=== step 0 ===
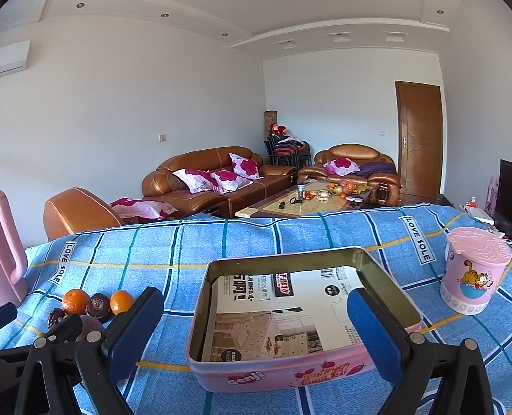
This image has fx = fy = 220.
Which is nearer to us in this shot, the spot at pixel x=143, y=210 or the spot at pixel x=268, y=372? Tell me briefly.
The spot at pixel x=268, y=372 is nearer the lens.
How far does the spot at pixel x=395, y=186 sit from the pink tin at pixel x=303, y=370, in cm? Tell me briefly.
Looks like 319.4 centimeters.
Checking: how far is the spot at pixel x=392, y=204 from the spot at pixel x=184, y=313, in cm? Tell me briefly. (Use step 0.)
Around 318.3 centimeters, point to point.
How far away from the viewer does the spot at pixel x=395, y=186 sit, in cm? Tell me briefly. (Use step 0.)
266.5 centimeters, roughly.
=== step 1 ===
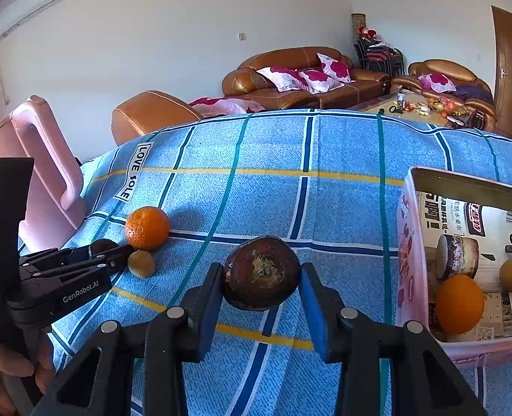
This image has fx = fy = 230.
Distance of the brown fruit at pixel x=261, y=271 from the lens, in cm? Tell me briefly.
Close to 10.5 centimeters.
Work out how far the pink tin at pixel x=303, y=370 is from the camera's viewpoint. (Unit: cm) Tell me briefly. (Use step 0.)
Maybe 13.1 centimeters.
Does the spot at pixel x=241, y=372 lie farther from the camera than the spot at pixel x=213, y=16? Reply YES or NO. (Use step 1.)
NO
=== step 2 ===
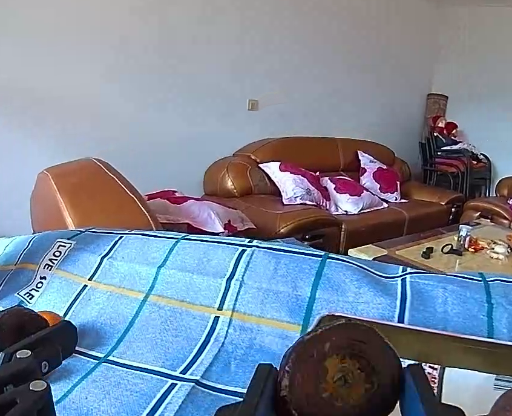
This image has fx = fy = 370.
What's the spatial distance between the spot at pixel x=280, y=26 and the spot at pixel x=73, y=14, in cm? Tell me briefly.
I get 163.1 centimeters.
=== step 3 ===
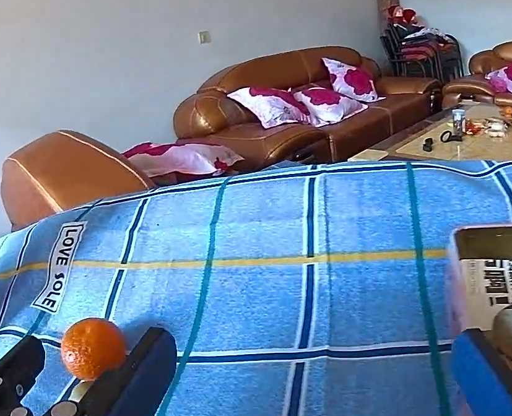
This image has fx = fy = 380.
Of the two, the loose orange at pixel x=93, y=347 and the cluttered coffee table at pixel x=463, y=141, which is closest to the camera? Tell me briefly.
Pretty sure it's the loose orange.
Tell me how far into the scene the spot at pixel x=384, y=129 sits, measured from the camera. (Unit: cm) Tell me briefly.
I'd say 247.4 centimeters.
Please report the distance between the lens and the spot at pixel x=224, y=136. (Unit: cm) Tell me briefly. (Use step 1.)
Approximately 26.9 centimeters.
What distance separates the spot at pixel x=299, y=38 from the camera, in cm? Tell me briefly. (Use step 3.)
About 315.7 centimeters from the camera.
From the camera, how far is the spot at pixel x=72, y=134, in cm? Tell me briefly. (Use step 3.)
118.3 centimeters.
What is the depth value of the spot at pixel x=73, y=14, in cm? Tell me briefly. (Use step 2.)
Approximately 193.9 centimeters.
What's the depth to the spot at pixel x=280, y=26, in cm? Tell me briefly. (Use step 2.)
Approximately 283.2 centimeters.
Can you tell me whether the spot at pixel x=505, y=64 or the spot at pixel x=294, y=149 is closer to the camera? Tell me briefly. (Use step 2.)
The spot at pixel x=294, y=149 is closer.
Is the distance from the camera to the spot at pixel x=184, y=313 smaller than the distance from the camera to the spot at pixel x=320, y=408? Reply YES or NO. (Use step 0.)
NO
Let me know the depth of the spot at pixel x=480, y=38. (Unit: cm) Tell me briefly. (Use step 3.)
It's roughly 325.7 centimeters from the lens.
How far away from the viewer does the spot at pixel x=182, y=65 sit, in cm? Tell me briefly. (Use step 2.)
246.3 centimeters from the camera.
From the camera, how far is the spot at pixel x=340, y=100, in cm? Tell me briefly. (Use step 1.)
Looks like 197.3 centimeters.
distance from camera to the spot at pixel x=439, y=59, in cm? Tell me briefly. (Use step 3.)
325.4 centimeters, roughly.
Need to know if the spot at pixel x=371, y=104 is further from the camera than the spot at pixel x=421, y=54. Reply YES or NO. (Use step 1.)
NO
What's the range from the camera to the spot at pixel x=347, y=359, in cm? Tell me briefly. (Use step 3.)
About 20.5 centimeters.
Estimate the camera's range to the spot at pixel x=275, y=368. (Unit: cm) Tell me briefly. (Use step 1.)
It's roughly 11.1 centimeters from the lens.
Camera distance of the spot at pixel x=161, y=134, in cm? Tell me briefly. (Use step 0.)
254.2 centimeters or so.
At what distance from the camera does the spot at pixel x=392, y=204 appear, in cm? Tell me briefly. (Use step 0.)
270.8 centimeters or so.
